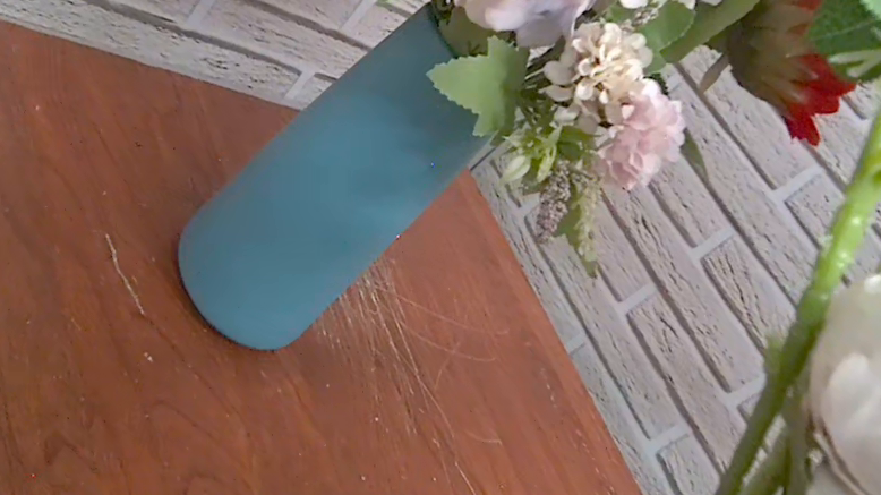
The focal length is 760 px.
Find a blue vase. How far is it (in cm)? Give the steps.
Pixel: (368, 155)
Edges: (283, 130), (392, 241)
Size in pixels = sqrt((392 - 283)^2 + (241 - 130)^2) = 156 px
True size ≈ 8.4 cm
Distance = focal length * true size / size in pixels = 760 * 8.4 / 156 = 40.9 cm
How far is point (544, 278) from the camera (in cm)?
86.0
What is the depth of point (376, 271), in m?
0.624
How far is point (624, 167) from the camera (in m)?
0.300
